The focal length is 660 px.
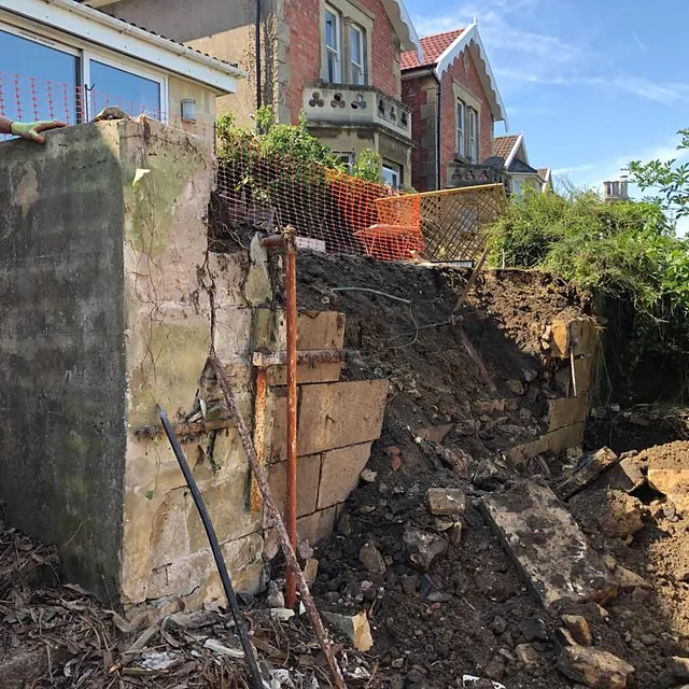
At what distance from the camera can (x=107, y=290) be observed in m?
3.30

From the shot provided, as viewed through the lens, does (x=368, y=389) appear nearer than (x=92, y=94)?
Yes

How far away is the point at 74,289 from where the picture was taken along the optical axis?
11.3 ft

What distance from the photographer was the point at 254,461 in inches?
139

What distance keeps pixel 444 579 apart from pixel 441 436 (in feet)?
6.22

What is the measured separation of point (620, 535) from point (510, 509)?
90 cm

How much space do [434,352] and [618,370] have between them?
3.74 metres

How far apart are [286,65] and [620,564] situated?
1189 centimetres

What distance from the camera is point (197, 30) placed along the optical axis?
13945 millimetres

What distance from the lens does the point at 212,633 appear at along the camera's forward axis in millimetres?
3387

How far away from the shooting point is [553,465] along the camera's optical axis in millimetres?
7555

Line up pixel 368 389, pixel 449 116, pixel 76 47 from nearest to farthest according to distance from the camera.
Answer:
pixel 368 389, pixel 76 47, pixel 449 116

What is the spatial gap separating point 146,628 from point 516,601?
2.28 m

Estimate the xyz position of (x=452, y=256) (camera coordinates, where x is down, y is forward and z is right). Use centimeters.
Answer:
(-139, 1054, 172)

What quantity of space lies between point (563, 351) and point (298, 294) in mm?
3941

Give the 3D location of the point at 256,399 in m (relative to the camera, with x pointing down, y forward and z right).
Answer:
(0.33, 3.99, -0.53)

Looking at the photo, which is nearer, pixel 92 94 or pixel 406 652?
pixel 406 652

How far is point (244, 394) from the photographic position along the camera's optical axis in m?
3.95

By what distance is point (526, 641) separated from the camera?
394cm

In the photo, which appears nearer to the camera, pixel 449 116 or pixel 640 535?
pixel 640 535

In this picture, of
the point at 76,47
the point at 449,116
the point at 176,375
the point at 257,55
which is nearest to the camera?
the point at 176,375

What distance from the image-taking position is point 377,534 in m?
4.55

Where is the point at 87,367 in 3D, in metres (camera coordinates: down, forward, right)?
(0.12, 3.38, -1.31)
